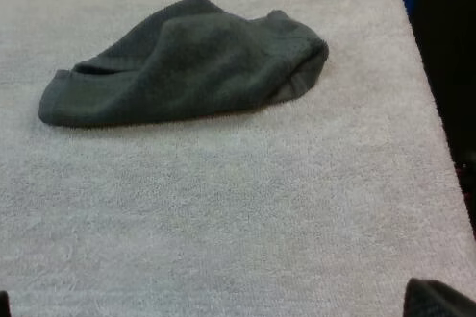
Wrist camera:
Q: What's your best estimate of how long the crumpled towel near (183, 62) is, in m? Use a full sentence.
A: The longest side of the crumpled towel near (183, 62) is approximately 0.250 meters.
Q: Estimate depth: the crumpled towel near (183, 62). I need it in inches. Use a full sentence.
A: In this image, the depth of the crumpled towel near (183, 62) is roughly 19.8 inches.
